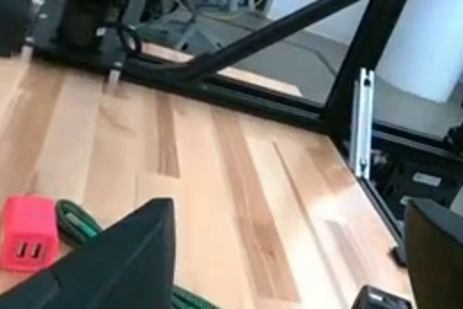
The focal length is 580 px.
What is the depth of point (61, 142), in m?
0.542
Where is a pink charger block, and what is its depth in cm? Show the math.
Location: (31, 238)
Edges: (2, 233), (57, 233)
Apparent span = 57 - 2 = 55 px
Real span ~ 3.3 cm
Distance from the camera = focal length * real span / apparent span = 580 * 3.3 / 55 = 34.8 cm
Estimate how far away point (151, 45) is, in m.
0.868
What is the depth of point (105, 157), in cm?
55.1
